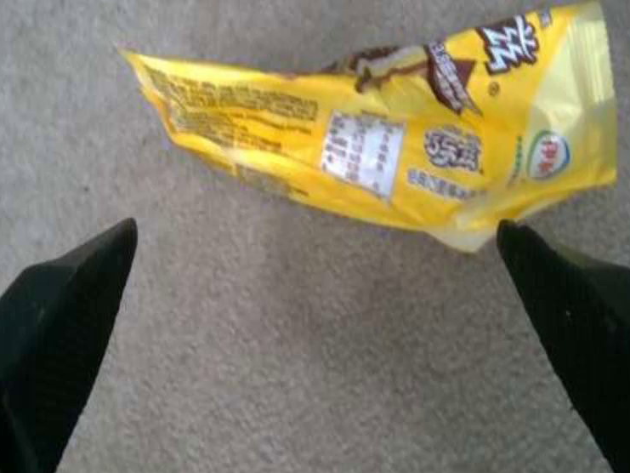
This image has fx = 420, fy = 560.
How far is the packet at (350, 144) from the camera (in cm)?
15.8
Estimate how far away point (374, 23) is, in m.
0.21
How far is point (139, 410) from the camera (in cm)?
19.4
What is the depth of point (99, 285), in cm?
9.5
